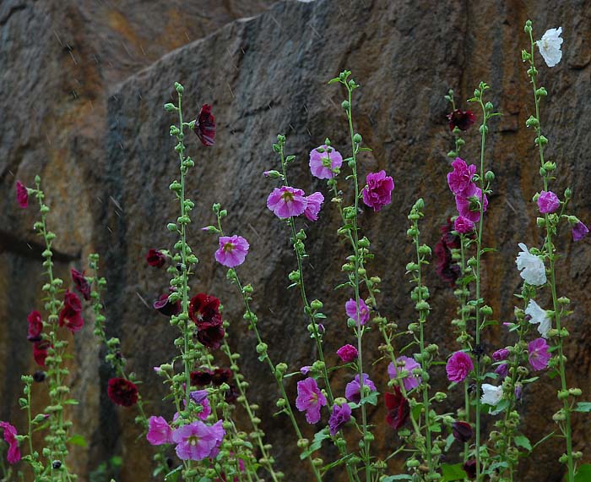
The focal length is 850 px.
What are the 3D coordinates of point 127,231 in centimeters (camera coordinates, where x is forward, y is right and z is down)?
(388, -77, -4)

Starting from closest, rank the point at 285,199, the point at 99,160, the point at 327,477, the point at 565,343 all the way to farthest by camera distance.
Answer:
the point at 285,199 → the point at 565,343 → the point at 327,477 → the point at 99,160

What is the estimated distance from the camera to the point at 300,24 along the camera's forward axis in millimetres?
3391

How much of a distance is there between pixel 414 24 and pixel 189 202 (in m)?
1.38

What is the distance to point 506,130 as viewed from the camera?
114 inches

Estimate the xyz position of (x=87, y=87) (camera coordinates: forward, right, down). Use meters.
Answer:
(4.27, -1.05, -0.77)

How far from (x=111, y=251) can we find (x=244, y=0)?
1.88 metres

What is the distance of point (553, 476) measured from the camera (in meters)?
2.68

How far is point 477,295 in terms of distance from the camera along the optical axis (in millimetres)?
2092

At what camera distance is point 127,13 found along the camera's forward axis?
15.1 ft

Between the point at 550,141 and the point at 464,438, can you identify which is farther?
the point at 550,141

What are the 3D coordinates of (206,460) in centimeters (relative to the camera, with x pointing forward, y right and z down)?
(227, -24, 59)

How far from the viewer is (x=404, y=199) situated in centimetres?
302

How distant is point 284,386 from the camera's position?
322cm

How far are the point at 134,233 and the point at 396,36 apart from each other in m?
1.50

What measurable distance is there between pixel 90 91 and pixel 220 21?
959 millimetres

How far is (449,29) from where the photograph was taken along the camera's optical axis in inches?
119

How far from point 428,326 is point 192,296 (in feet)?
3.41

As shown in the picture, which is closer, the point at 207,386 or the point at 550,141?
the point at 207,386

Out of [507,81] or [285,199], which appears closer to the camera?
[285,199]

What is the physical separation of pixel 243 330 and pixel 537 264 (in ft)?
5.36

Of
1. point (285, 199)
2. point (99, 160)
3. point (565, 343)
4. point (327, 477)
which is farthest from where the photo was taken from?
point (99, 160)

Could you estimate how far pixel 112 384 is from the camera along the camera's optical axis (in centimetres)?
269
